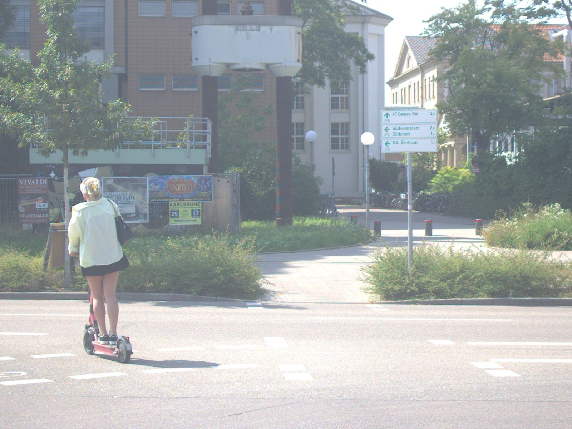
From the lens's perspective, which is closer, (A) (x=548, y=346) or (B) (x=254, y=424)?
(B) (x=254, y=424)

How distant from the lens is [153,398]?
10.3 metres

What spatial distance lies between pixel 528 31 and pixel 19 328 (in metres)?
48.4

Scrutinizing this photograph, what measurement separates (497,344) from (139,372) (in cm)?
471

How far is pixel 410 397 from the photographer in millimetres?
10189

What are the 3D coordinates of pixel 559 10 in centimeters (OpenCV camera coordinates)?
(1213, -901, 5417)

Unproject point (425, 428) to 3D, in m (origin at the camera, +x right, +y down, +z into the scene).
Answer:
(1.00, 1.52, 8.73)

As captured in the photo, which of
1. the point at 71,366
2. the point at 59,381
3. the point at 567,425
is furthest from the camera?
the point at 71,366

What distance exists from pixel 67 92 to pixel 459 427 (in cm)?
1484

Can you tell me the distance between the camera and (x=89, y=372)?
1186 cm

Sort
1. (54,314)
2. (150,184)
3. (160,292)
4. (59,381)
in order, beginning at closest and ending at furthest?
(59,381) → (54,314) → (160,292) → (150,184)

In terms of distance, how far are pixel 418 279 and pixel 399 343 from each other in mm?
6757

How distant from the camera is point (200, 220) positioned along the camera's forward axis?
32491 mm

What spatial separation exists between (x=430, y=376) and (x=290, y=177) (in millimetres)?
28435

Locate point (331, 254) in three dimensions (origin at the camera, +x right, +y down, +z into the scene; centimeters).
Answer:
(113, 98, 3031)

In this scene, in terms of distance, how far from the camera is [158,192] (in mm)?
32295

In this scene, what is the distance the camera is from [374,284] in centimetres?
2358

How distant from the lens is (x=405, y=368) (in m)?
12.2

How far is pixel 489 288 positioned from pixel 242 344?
8003 millimetres

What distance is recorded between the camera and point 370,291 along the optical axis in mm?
22700

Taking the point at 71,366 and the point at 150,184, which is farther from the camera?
the point at 150,184

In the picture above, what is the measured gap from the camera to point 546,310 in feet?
65.3

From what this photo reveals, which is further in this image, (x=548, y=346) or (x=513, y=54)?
(x=513, y=54)
